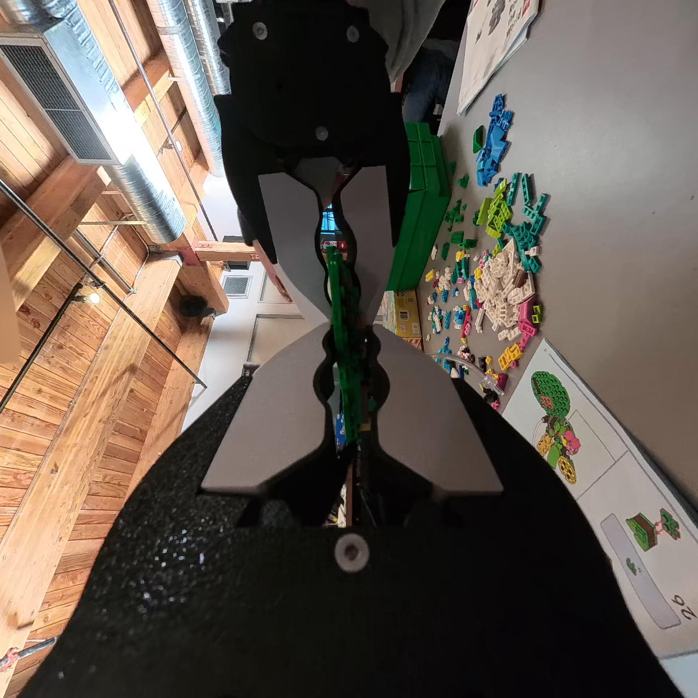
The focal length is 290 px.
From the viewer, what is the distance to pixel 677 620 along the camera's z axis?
154 millimetres

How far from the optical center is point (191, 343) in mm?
4524

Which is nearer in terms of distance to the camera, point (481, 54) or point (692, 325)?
point (692, 325)

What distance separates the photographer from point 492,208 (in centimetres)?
36.6

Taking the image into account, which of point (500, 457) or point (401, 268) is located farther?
point (401, 268)

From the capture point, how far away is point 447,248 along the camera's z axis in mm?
531

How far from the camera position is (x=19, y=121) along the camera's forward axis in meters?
2.261

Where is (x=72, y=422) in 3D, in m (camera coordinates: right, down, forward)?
(-2.525, 0.671, 2.671)

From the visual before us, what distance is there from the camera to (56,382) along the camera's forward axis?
2605mm

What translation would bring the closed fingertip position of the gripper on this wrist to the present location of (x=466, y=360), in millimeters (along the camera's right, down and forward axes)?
(159, 26, 253)

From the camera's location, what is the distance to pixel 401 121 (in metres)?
0.147

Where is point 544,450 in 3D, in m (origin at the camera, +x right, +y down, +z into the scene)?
(0.178, 0.093, 0.267)

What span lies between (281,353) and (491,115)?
1.444ft

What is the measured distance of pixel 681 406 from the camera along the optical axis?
0.524 ft

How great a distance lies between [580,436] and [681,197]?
0.540 ft

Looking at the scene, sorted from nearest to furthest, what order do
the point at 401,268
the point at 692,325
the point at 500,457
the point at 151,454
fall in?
the point at 500,457
the point at 692,325
the point at 401,268
the point at 151,454

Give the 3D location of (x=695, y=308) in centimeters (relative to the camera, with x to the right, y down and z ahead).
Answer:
(18.3, -2.1, 15.4)

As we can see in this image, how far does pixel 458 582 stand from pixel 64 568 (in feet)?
13.940

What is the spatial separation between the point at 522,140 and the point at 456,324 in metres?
0.244

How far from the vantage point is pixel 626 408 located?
19.1 centimetres

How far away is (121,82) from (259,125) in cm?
496.4

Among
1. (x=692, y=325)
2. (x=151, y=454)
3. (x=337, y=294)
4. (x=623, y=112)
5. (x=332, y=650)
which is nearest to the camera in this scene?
(x=332, y=650)

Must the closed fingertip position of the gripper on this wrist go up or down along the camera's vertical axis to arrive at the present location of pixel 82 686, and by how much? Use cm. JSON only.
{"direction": "down", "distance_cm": 5.2}

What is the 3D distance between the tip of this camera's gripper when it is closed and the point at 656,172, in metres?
0.211

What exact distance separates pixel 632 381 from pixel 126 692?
0.849 feet

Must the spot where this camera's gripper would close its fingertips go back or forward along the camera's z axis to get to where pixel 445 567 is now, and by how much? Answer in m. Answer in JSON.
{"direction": "back", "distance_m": 0.096}
